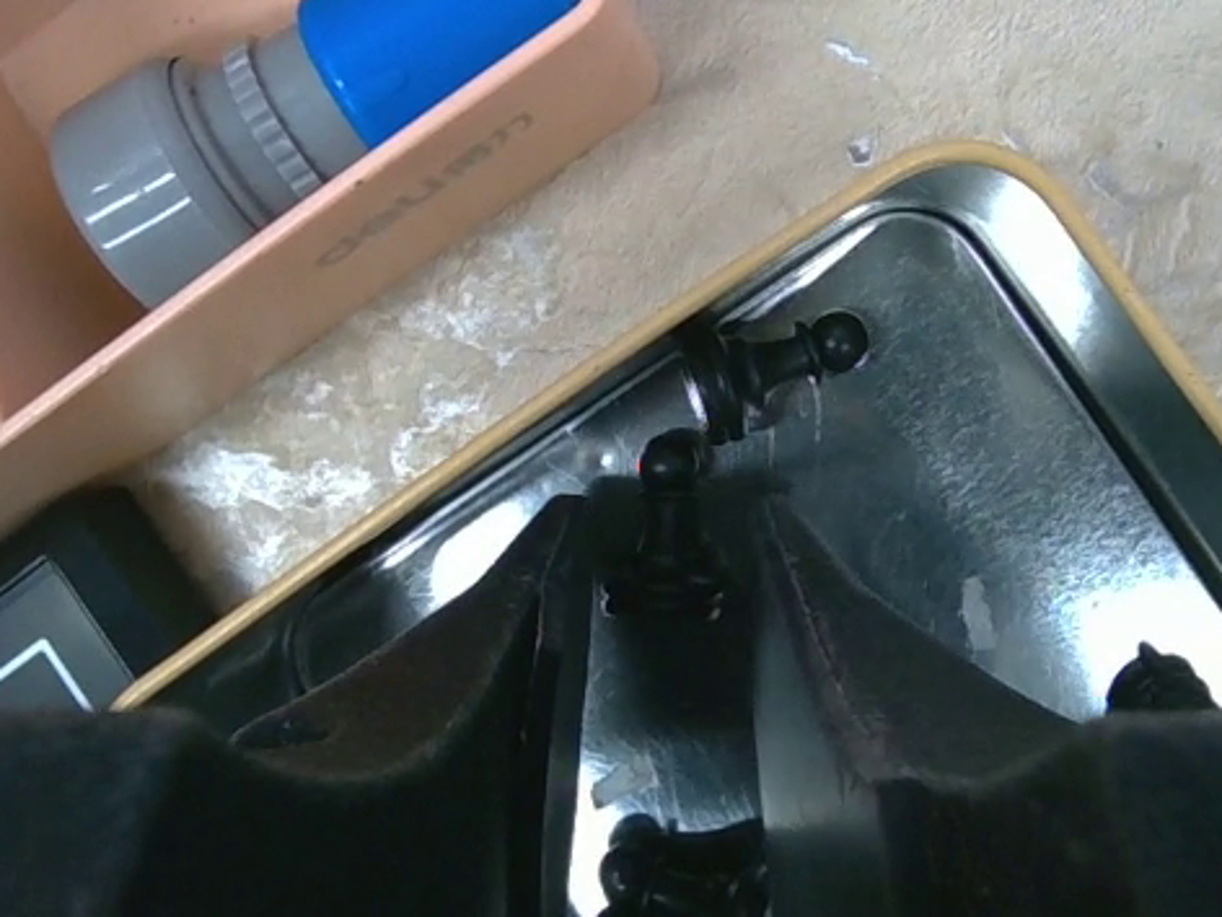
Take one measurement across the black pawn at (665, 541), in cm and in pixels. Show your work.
Physical size ≈ 2.3 cm
Opposite edges: (665, 433), (665, 612)
Size in the image = 612 - 433 = 179 px
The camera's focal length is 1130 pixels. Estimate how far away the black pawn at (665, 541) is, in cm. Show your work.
Depth = focal length × physical size / size in the image = 1130 × 2.3 / 179 = 14.5 cm
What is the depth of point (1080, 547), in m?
0.147
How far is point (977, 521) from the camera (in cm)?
14.9
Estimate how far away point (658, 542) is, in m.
0.147
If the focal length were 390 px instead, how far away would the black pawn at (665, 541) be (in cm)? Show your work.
Depth = focal length × physical size / size in the image = 390 × 2.3 / 179 = 5.0 cm
